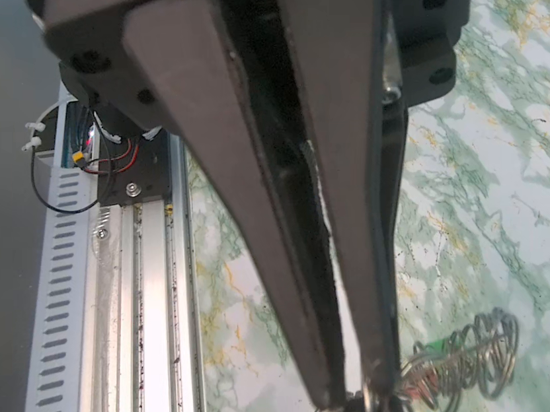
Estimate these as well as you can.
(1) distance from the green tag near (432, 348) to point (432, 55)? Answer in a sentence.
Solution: It's about 35 cm.
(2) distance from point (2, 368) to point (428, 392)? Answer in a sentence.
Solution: It's about 36 cm.
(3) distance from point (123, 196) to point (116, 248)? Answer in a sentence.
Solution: It's about 5 cm.
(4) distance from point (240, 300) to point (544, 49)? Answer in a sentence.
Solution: It's about 54 cm.
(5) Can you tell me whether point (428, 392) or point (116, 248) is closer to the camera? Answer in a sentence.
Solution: The nearer one is point (428, 392).
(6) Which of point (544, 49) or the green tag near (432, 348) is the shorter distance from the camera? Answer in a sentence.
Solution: That's the green tag near (432, 348).
